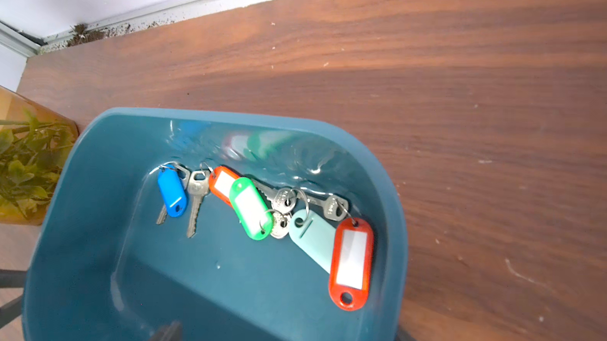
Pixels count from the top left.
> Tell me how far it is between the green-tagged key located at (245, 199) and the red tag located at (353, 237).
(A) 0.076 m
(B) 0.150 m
A
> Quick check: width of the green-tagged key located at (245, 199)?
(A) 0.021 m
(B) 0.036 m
A
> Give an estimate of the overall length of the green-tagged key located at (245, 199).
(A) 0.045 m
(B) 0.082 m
A
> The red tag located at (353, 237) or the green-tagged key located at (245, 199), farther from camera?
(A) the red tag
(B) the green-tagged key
B
